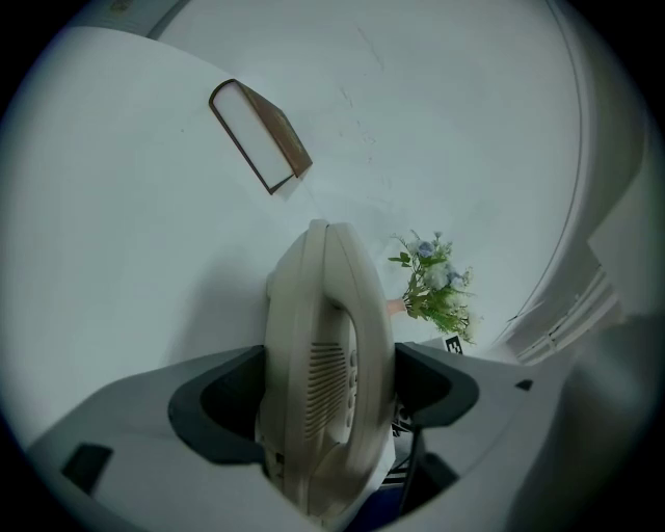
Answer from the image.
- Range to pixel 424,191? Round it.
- 0.39m.
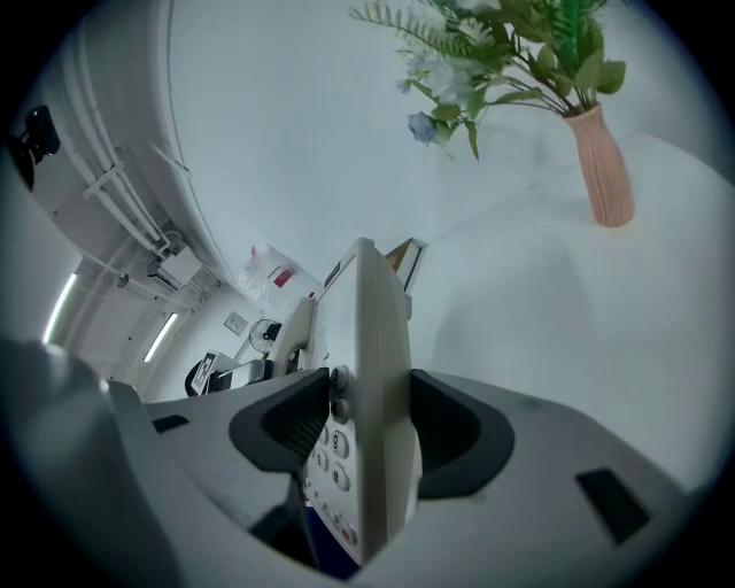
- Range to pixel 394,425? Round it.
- 0.09m.
